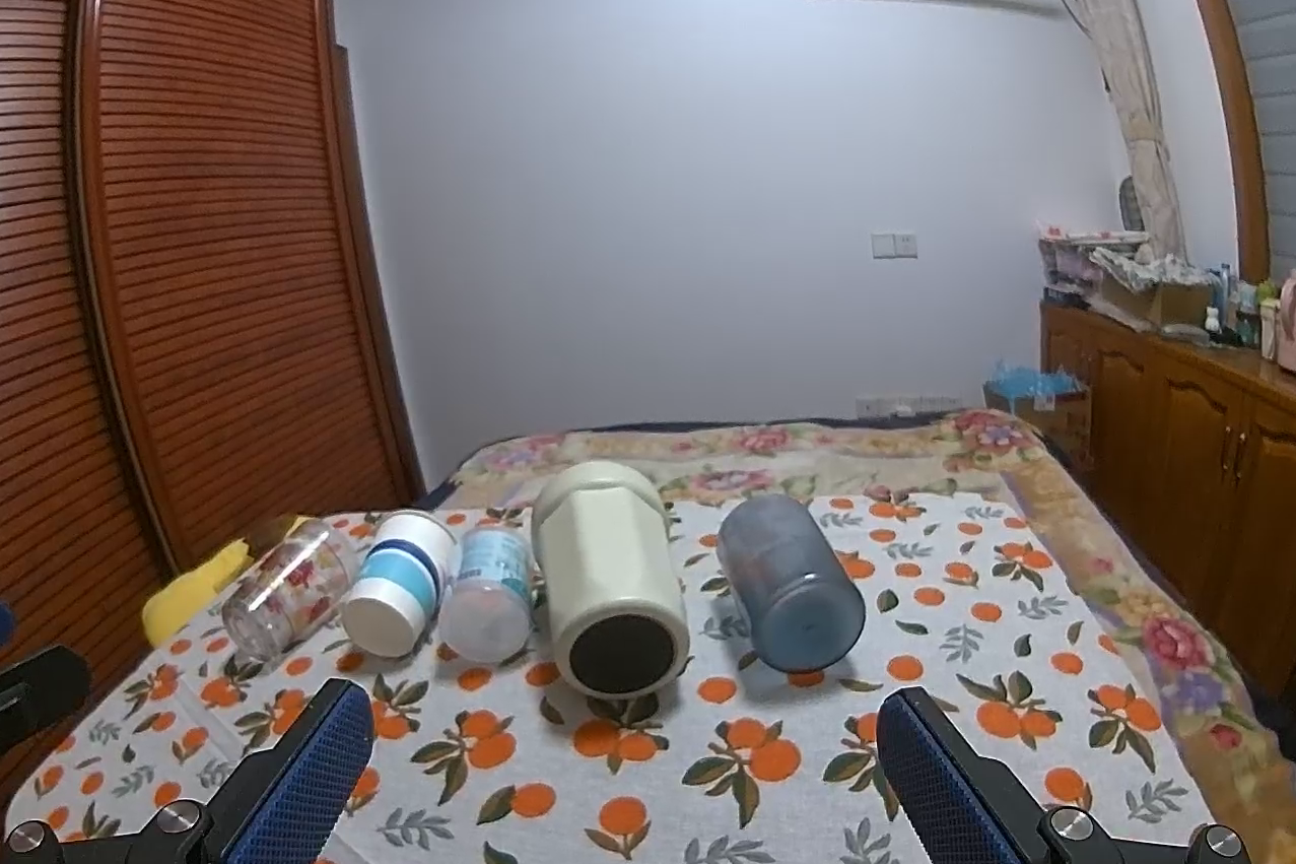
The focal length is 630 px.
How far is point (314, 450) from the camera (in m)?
1.189
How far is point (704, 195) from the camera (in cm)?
202.4
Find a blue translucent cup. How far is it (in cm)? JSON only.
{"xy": [790, 583], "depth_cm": 30.8}
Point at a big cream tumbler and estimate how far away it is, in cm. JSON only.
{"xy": [609, 593], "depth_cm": 30.0}
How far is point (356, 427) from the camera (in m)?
1.343
